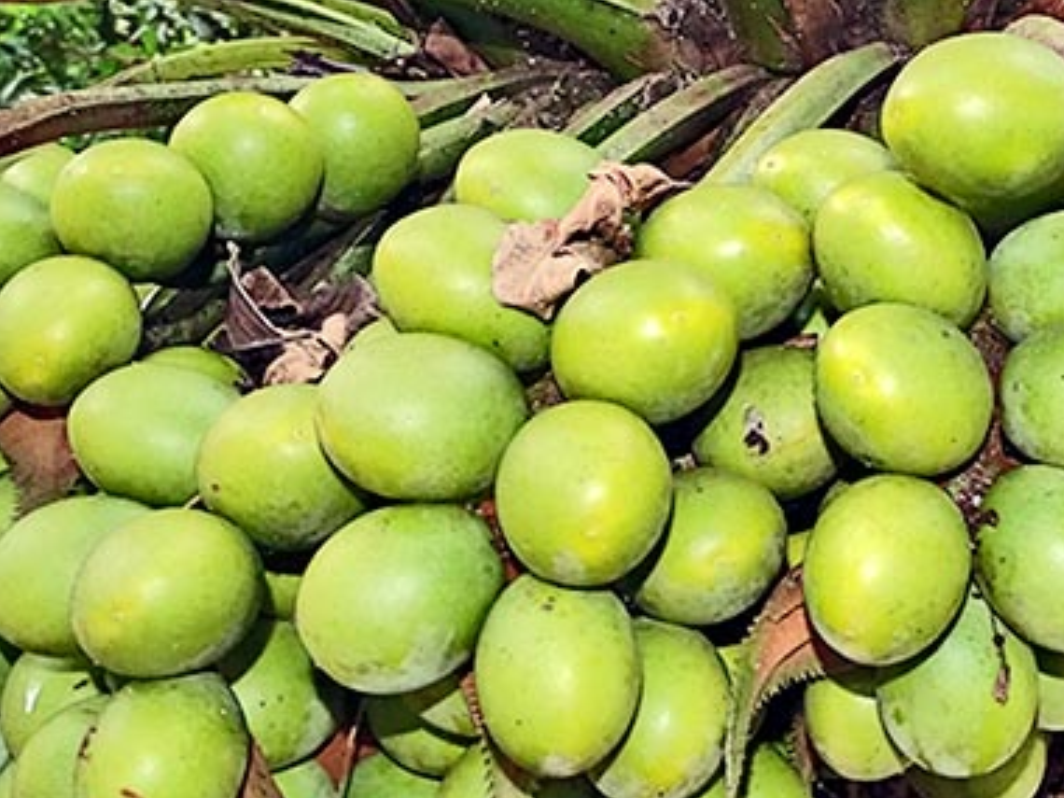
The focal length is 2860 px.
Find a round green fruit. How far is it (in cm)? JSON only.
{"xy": [989, 124], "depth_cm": 68.5}
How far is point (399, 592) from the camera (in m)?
0.664
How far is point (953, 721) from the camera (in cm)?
69.4
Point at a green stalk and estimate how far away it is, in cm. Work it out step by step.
Location: (805, 107)
Endpoints: (707, 180), (894, 46)
Span in the image = √((894 - 707)² + (180 - 46)²) = 230 px
Real span ≈ 6.5 cm
Depth = focal length · real span / span in the image = 2860 · 6.5 / 230 = 80.8 cm
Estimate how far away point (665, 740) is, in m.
0.679
